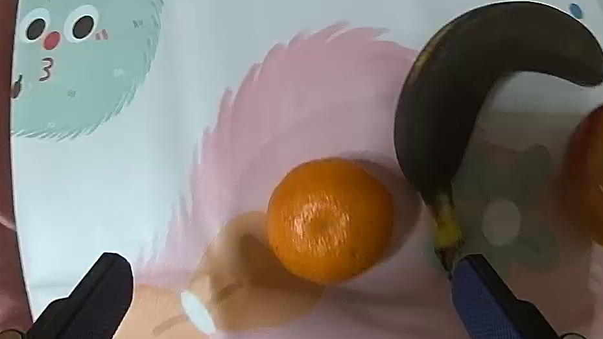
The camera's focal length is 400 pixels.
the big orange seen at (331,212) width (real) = 4 centimetres
